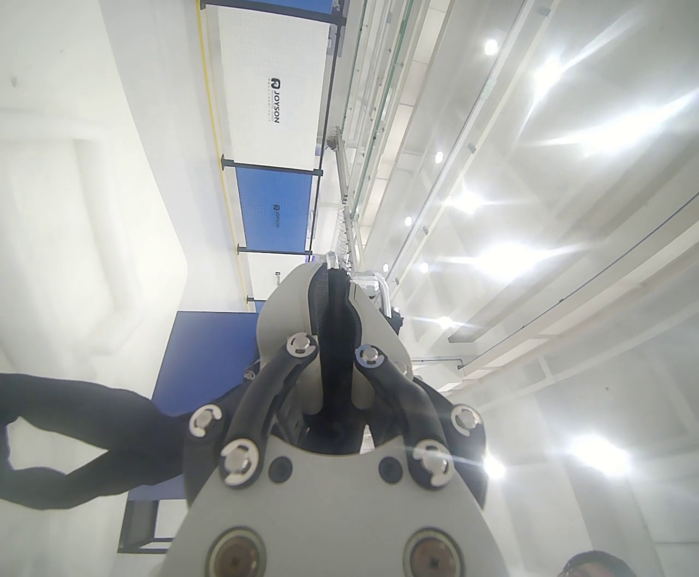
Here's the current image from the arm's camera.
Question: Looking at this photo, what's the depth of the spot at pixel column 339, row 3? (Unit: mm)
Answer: 1952 millimetres

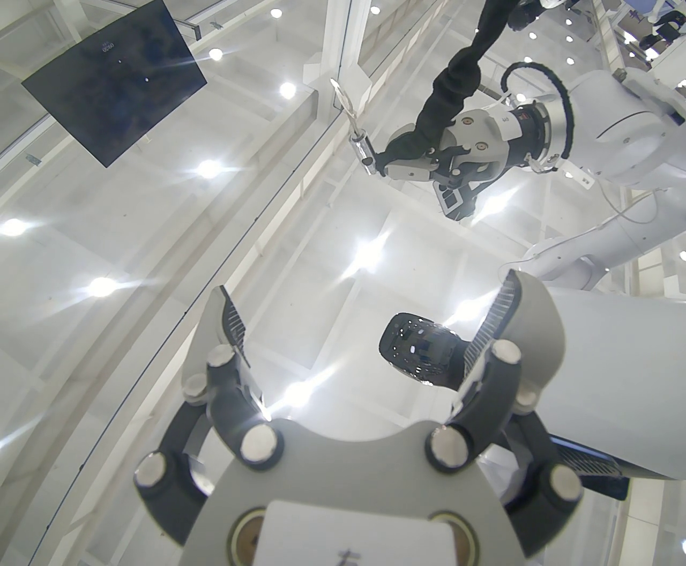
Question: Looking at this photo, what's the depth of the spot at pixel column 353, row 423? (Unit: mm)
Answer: 3144 millimetres

